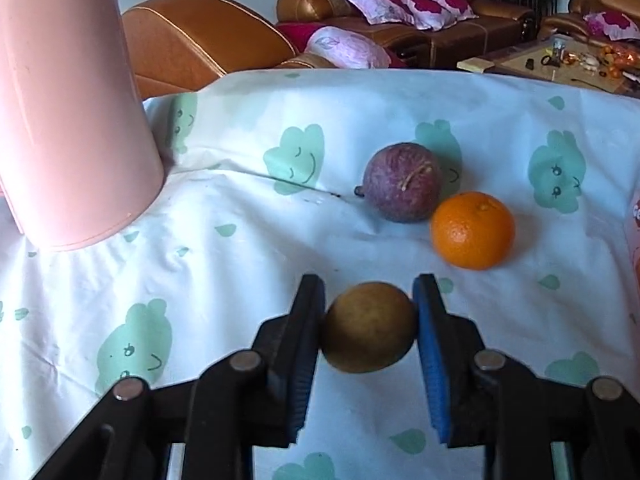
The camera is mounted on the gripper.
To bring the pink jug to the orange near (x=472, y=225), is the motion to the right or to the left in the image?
right

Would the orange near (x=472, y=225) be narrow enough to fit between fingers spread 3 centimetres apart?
no

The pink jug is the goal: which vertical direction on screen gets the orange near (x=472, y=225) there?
up

